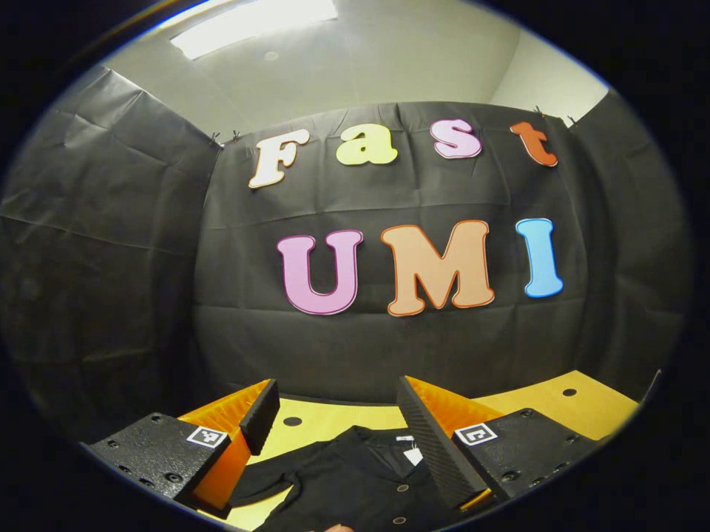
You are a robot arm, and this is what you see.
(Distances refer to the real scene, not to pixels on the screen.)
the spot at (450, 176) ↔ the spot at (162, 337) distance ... 1170 millimetres
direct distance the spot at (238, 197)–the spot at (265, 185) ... 139 millimetres
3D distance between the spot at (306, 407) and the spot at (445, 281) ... 588 millimetres
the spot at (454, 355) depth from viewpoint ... 603 millimetres
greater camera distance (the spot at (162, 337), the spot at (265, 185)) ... the spot at (265, 185)
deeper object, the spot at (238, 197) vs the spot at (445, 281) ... the spot at (238, 197)
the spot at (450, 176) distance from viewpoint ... 664 millimetres
